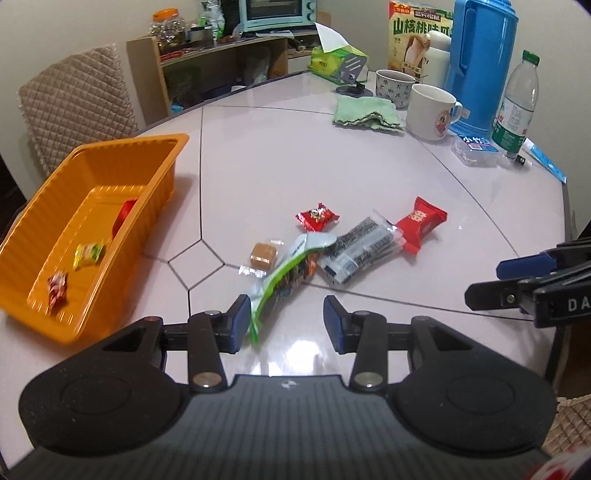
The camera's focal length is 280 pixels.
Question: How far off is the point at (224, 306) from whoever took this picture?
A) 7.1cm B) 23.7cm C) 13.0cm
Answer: B

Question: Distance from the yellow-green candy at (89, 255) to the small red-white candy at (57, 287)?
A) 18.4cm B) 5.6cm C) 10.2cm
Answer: B

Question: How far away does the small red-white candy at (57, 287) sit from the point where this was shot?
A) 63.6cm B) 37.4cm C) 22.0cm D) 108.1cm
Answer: C

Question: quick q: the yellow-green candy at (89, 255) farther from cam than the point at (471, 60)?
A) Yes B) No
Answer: B

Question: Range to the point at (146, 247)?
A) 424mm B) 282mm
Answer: B

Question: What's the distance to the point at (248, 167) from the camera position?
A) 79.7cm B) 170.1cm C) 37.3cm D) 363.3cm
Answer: C

